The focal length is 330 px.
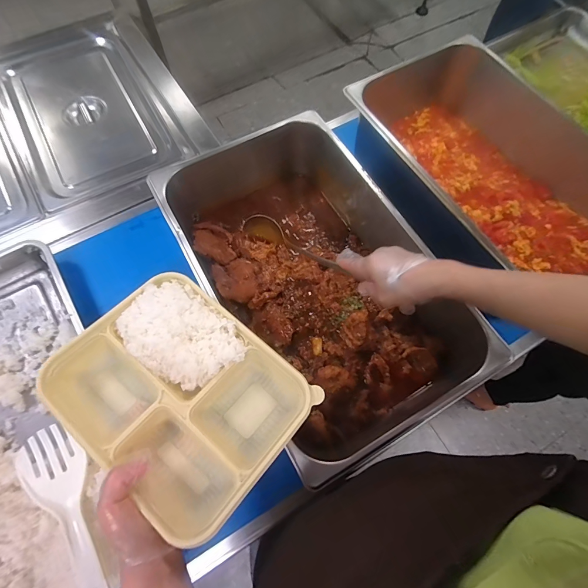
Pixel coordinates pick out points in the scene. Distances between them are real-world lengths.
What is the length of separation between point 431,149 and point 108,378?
0.73 metres

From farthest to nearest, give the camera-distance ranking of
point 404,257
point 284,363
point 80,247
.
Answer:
point 80,247
point 404,257
point 284,363

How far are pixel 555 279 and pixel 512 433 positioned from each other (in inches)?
46.06

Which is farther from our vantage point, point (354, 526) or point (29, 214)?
point (29, 214)

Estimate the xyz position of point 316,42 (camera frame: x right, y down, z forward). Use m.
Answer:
(0.129, -1.497, 2.063)

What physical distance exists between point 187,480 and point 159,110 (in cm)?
81.8

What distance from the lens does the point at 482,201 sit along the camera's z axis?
0.67 metres

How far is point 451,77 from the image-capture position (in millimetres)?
723

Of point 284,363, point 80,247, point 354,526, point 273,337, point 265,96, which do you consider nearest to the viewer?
point 354,526

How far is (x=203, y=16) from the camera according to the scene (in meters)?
2.22

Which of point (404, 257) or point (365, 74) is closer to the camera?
point (404, 257)

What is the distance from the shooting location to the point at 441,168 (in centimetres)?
71.2

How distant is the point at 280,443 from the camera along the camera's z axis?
318 mm

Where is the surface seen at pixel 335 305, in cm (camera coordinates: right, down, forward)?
(6.5, 2.0, 52.4)

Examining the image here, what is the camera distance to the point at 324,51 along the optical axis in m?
2.01

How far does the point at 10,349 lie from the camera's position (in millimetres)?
553

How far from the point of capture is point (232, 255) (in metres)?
0.58

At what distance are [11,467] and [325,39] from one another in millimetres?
2470

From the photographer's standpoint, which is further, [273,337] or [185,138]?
[185,138]

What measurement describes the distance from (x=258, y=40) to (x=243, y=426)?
2404 millimetres

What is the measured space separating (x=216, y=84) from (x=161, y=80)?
1.21 m

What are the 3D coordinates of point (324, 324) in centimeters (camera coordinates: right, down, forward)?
(4.8, 4.9, 52.3)

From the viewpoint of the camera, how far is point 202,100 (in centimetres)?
180.1
